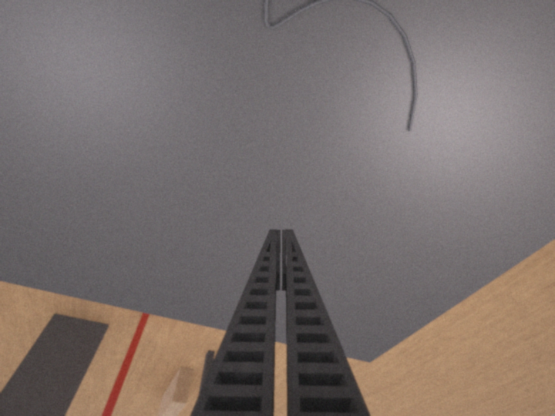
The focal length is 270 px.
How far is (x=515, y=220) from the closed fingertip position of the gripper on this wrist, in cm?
40.0

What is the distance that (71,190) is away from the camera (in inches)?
12.92

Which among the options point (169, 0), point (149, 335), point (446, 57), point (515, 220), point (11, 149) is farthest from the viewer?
point (149, 335)

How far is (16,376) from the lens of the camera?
1.44m

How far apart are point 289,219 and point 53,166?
11.00 inches

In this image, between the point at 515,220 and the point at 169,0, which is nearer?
the point at 169,0

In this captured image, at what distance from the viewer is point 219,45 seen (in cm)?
24.0

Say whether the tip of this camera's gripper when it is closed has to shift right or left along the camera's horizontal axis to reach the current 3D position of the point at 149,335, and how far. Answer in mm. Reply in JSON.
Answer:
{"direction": "left", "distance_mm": 893}

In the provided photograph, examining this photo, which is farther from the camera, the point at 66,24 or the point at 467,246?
the point at 467,246

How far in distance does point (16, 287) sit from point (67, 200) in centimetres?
178.8

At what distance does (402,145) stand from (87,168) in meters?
0.35

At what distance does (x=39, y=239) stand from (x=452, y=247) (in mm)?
581

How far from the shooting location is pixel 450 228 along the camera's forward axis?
380 millimetres

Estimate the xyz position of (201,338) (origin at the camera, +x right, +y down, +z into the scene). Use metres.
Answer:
(-0.539, 0.927, 1.948)

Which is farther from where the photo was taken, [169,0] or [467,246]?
[467,246]

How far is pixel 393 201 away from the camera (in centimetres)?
34.9

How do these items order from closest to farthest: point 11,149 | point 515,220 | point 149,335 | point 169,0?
point 169,0 → point 11,149 → point 515,220 → point 149,335

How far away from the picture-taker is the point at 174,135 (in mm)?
289

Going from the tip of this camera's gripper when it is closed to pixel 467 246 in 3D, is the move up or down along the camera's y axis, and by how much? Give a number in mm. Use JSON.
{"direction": "down", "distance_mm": 41}

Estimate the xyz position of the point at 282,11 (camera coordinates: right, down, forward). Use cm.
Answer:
(0.4, -16.2, 22.7)

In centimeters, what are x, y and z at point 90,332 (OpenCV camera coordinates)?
(-117.4, 78.2, 172.5)

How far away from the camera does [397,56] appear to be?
24.9 cm

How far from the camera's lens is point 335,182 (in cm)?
33.0

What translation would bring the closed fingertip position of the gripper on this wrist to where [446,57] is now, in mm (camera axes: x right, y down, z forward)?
(152, -152, 115)

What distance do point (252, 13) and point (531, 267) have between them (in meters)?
2.03

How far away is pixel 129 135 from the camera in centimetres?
28.8

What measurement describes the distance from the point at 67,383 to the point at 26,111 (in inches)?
73.16
